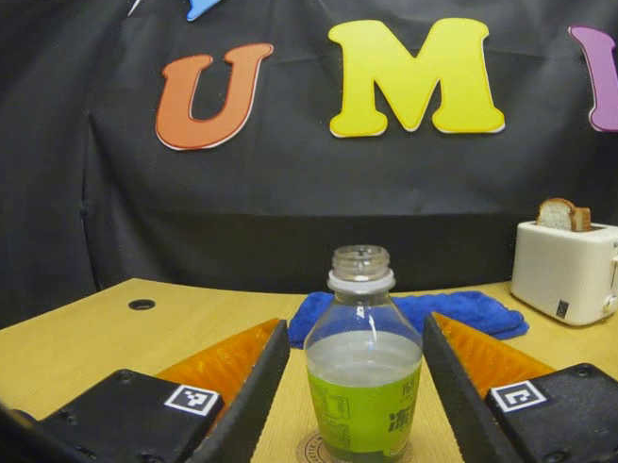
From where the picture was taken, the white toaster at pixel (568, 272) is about thirty centimetres away.
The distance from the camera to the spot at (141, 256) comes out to sixty-six centimetres.
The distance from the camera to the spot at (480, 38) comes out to forty-two centimetres.
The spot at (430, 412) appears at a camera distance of twenty-one centimetres.
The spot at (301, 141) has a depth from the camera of fifty-three centimetres.
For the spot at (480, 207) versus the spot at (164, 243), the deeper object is the spot at (164, 243).
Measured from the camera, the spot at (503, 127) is forty-four centimetres away.
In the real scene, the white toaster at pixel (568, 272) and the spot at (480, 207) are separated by twenty-one centimetres, point to point.
